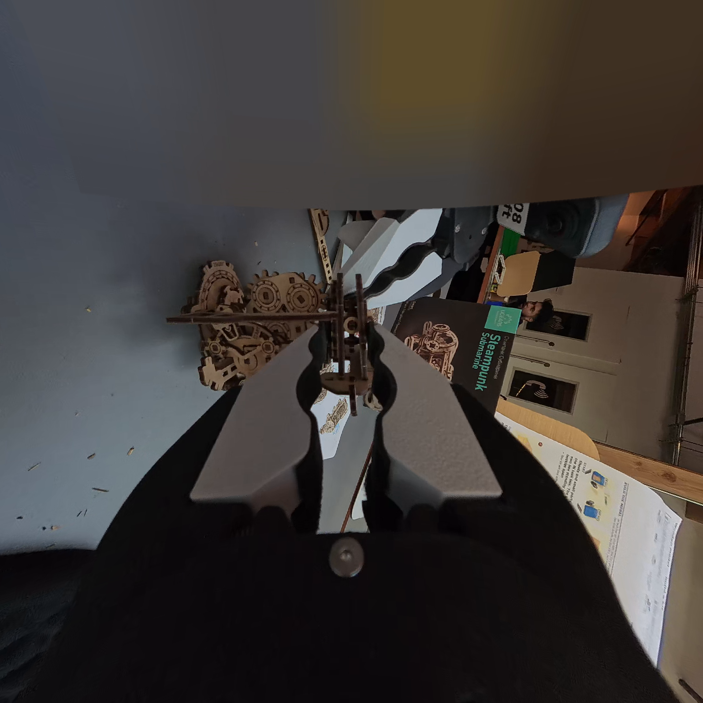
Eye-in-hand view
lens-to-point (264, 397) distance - 3.5 inches
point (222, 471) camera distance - 2.7 inches
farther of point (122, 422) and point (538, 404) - Point (538, 404)
